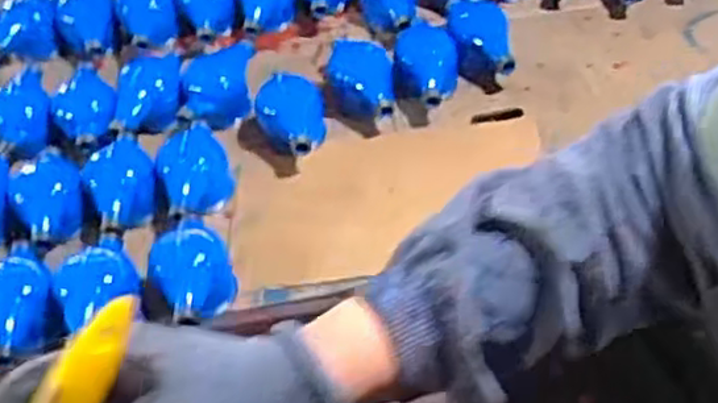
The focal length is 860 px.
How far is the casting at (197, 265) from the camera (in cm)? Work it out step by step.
Edges: (192, 222), (192, 319)
Real size ≈ 11.1 cm
Size in pixels = 319 - 222 = 97 px
Depth = focal length * real size / size in pixels = 860 * 11.1 / 97 = 98.4 cm
